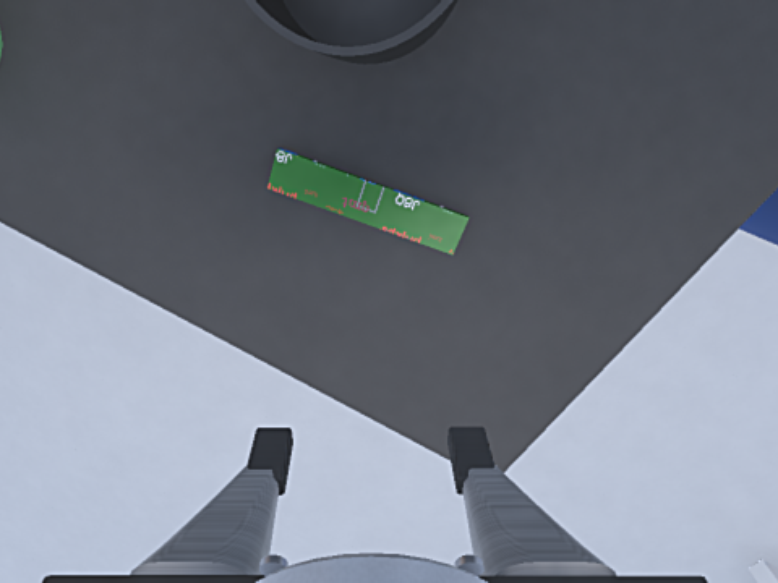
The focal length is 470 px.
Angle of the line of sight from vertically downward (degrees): 23
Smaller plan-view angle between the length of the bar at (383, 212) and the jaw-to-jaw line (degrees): 19
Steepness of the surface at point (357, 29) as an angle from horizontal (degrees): 0
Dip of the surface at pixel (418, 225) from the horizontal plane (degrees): 0
